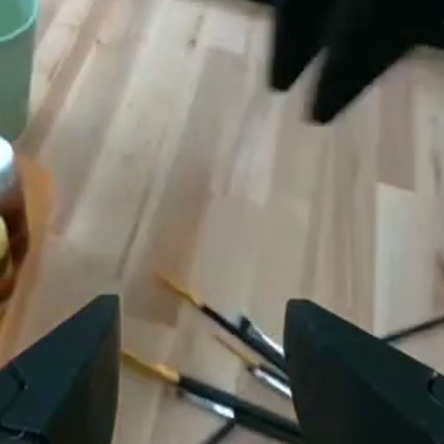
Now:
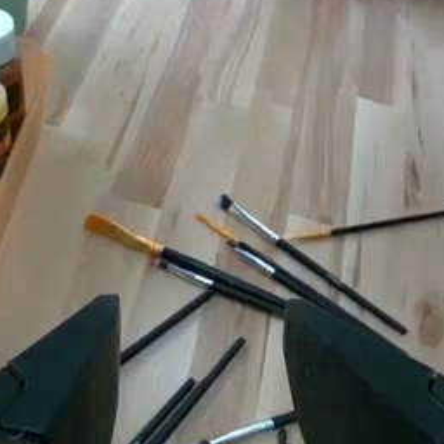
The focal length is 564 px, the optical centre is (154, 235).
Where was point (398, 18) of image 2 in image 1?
[415, 89]
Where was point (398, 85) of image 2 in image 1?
[419, 167]
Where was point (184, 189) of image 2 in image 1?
[199, 303]
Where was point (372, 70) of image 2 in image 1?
[391, 151]
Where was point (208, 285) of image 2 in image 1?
[228, 416]
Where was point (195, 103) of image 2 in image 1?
[207, 200]
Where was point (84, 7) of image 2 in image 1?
[88, 96]
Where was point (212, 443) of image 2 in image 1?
out of view
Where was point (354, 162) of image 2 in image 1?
[378, 259]
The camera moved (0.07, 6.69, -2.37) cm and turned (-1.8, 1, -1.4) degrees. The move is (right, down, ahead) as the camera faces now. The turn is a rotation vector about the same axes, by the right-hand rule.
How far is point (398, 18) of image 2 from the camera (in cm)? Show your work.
Match in image 1: (415, 89)
Lens distortion: small
With the camera's turn undone = (415, 89) rotated by (1.8, -1, 1.4) degrees = (409, 78)
Disparity in y = 78 − 18 = 60 px
Pixels from centre = 78 − 235 = -157 px
Depth = (focal length × move down − pixels from centre × move ahead) / disparity = (564 × 6.69 − (-157) × (-2.37)) / 60 = (3773.16 − 372.09) / 60 = 3401.07 / 60 = 56.7 cm
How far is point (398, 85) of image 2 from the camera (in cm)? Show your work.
Match in image 1: (419, 167)
Lens distortion: small
With the camera's turn undone = (419, 167) rotated by (1.8, -1, 1.4) degrees = (410, 156)
Disparity in y = 156 − 85 = 71 px
Pixels from centre = 156 − 235 = -79 px
Depth = (focal length × move down − pixels from centre × move ahead) / disparity = (564 × 6.69 − (-79) × (-2.37)) / 71 = (3773.16 − 187.23) / 71 = 3585.93 / 71 = 50.5 cm
